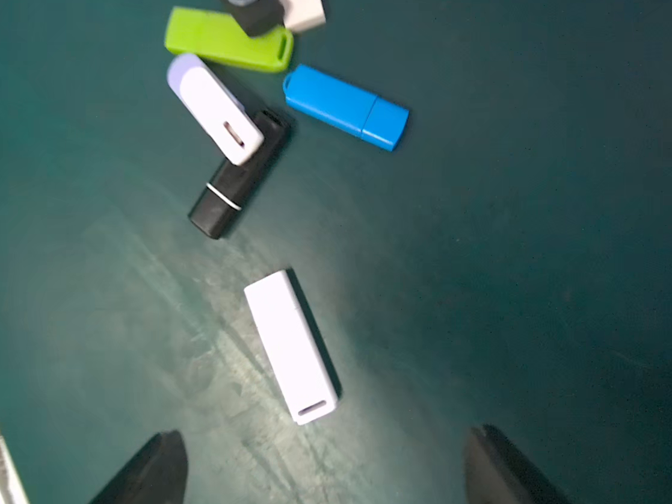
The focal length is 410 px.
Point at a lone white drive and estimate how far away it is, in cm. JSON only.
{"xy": [290, 346], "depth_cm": 16.7}
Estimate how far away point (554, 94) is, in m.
0.16
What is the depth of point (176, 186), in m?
0.18
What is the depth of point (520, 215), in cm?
16.0
